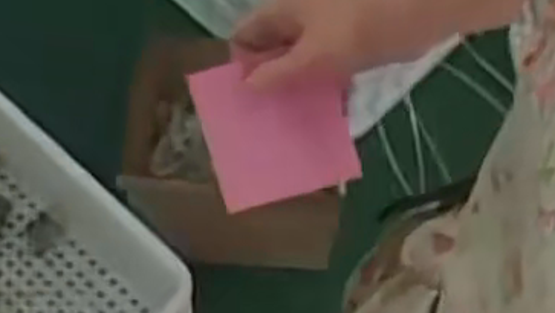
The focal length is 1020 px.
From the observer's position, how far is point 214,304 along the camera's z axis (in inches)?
53.41

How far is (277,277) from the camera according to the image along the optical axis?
1388 mm

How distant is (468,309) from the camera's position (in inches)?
14.43

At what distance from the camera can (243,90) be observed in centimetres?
61.8

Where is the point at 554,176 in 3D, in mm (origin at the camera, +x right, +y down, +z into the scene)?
(78, 6, 296)

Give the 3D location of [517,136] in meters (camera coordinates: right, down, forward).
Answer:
(0.074, -0.006, 0.321)

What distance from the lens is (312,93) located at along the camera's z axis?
61.9 cm

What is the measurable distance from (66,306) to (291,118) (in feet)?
2.719

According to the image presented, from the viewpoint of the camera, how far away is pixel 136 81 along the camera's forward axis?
52.52 inches

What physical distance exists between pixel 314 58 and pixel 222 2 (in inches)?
32.94

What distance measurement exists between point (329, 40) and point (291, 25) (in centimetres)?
2.4

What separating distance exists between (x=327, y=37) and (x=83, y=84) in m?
0.913

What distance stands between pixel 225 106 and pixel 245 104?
0.040ft

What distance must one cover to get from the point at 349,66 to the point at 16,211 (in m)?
0.889

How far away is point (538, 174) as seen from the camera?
0.302 metres

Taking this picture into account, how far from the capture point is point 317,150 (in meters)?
0.619

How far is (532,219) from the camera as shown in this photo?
0.991 ft

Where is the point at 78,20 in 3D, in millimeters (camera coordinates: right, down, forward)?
(-282, -193, 1443)
